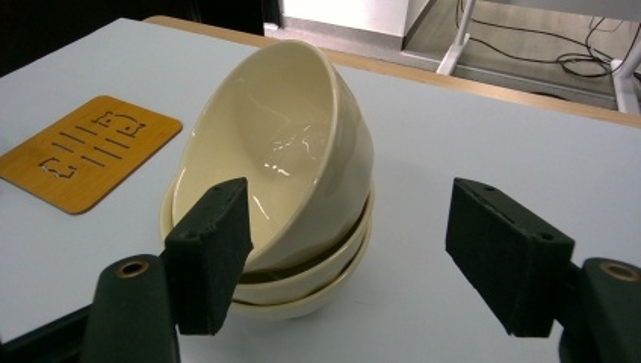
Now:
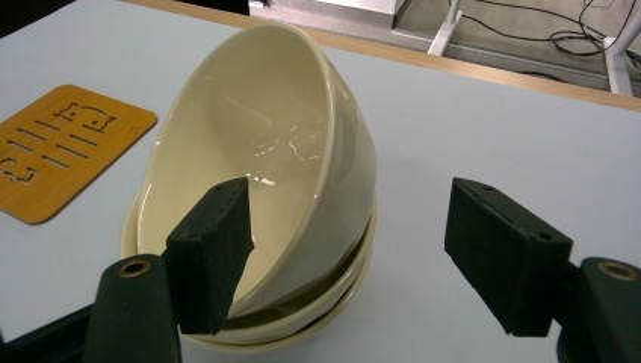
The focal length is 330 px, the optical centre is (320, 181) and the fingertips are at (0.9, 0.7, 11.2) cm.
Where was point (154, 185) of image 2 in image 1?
[188, 170]
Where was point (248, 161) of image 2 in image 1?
[268, 154]
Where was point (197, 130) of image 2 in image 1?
[224, 129]
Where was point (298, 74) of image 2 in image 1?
[311, 82]
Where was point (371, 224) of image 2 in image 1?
[369, 204]
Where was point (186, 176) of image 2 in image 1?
[214, 167]
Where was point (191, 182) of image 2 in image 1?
[217, 172]
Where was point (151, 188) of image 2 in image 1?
[185, 173]
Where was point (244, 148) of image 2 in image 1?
[264, 143]
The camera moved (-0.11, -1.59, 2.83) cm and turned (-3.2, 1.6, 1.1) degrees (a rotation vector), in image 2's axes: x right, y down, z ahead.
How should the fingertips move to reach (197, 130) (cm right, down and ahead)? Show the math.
Match in image 1: (224, 129)
Lens distortion: small
Corrected for the turn = (224, 129) rotated by (3.2, -1.6, -1.1) degrees = (212, 111)
Parallax in y = 111 − 130 = -19 px
Pixels from centre = 111 − 181 = -70 px
Depth = (focal length × move down − pixels from centre × move ahead) / parallax = (330 × (-1.59) − (-70) × 2.83) / (-19) = (-524.7 − (-198.1)) / (-19) = -326.6 / (-19) = 17.2 cm
Right of the camera = (x − centre x) × depth / focal length = (197 − 320) × 17.2 / 330 = -6.4 cm
Down from the camera = (y − centre y) × depth / focal length = (130 − 181) × 17.2 / 330 = -2.7 cm
From the fingertips = (right, down, depth) − fingertips = (-6.4, -2.7, 17.2) − (0.9, 0.7, 11.2) = (-7.3, -3.4, 6.0) cm
Is that point where the fingertips would close? no
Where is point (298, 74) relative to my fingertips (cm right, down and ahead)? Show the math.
Match in image 1: (311, 82)
Lens distortion: small
Corrected for the turn = (311, 82) rotated by (3.2, -1.6, -1.1) degrees = (299, 62)
Parallax in y = 62 − 74 = -12 px
Pixels from centre = 62 − 181 = -119 px
Depth = (focal length × move down − pixels from centre × move ahead) / parallax = (330 × (-1.59) − (-119) × 2.83) / (-12) = (-524.7 − (-336.77)) / (-12) = -187.93 / (-12) = 15.7 cm
Right of the camera = (x − centre x) × depth / focal length = (298 − 320) × 15.7 / 330 = -1.0 cm
Down from the camera = (y − centre y) × depth / focal length = (74 − 181) × 15.7 / 330 = -5.1 cm
From the fingertips = (right, down, depth) − fingertips = (-1.0, -5.1, 15.7) − (0.9, 0.7, 11.2) = (-1.9, -5.8, 4.5) cm
Is that point where the fingertips would close? no
